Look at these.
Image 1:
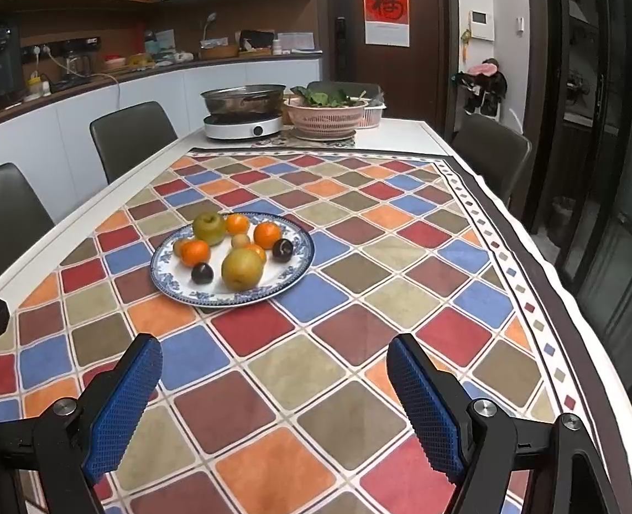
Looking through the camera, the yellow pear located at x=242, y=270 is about 36.8 cm away.
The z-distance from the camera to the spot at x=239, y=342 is 32.6 cm.
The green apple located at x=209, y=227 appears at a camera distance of 44.2 cm.
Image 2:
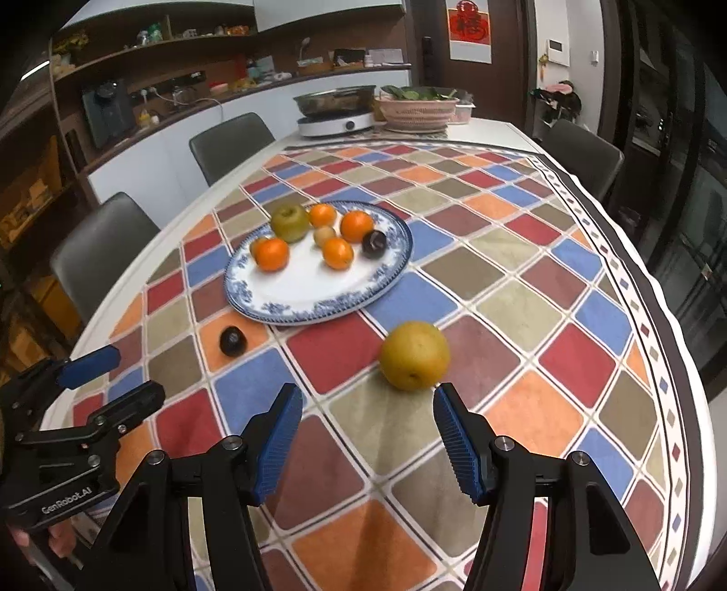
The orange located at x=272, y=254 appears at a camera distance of 27.6 cm.
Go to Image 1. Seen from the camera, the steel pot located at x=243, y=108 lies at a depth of 87.7 cm.
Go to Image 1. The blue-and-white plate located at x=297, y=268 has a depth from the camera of 40.6 cm.
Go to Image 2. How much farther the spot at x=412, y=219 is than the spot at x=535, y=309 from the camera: 11.5 cm.
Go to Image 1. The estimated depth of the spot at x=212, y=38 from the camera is 193.8 cm.
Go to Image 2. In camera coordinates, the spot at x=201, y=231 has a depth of 40.8 cm.
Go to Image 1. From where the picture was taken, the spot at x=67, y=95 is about 94.0 cm away.
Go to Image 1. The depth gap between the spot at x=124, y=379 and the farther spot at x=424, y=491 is 11.9 cm.
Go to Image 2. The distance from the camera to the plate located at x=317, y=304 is 24.8 cm.
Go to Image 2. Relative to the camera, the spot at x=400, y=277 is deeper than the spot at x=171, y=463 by 21.1 cm.
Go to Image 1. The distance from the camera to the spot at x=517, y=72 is 158.3 cm.
